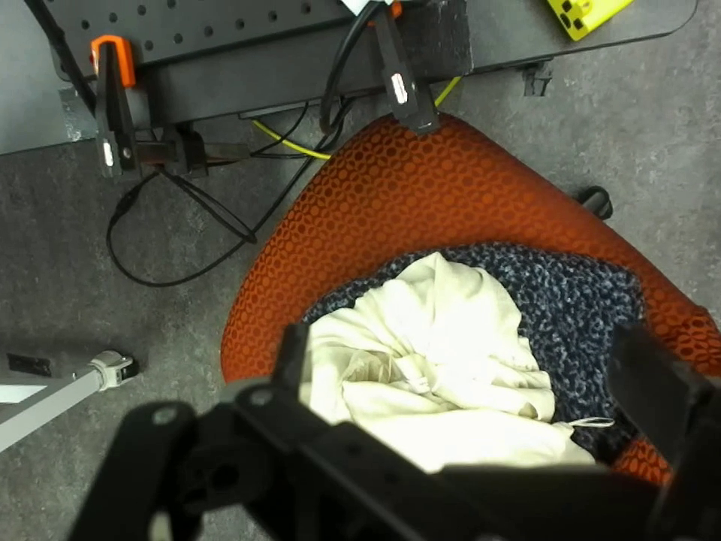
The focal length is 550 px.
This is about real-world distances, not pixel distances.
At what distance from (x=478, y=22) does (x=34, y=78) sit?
0.367m

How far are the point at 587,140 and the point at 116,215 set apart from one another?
105.0 cm

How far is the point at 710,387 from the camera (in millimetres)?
124

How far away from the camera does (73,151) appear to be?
1297mm

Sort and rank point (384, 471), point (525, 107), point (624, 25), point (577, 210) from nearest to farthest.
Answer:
1. point (384, 471)
2. point (624, 25)
3. point (577, 210)
4. point (525, 107)

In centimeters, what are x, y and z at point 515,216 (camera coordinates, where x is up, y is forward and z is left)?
(5.9, 61.3, -17.1)

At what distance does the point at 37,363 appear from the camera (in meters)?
1.444

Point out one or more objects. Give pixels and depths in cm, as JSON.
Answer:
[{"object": "rust-orange textured-fabric chair", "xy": [408, 188], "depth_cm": 65.0}]

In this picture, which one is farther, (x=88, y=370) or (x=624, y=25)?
(x=88, y=370)

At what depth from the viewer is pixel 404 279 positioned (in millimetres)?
593

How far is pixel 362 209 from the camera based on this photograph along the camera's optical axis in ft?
2.208

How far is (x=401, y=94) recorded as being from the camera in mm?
354

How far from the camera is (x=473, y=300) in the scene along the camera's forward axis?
539 millimetres

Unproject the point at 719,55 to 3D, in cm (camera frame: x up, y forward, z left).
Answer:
(37.4, 97.0, -62.3)

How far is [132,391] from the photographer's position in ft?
4.595

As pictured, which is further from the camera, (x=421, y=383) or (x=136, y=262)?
(x=136, y=262)

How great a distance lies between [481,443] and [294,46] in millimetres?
376

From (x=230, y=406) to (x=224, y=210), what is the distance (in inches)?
46.15
